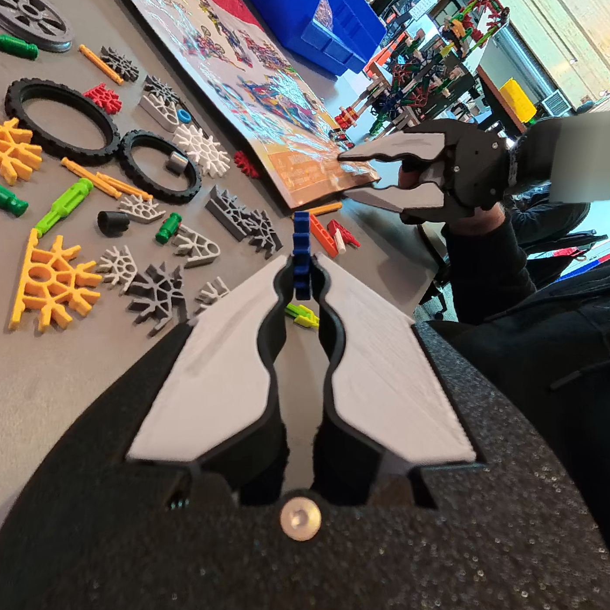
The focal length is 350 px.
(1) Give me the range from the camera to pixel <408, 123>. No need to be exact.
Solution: Estimated at 46 cm.
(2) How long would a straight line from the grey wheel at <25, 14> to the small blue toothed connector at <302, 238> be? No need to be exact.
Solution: About 19 cm.
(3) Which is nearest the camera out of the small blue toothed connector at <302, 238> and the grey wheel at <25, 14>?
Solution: The small blue toothed connector is in front.
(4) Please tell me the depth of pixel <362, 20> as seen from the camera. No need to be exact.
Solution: Close to 58 cm.
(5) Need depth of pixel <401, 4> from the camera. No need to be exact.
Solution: Close to 471 cm.
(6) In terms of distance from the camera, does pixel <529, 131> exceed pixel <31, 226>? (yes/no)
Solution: yes
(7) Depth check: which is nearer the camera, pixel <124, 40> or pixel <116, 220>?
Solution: Pixel <116, 220> is closer to the camera.
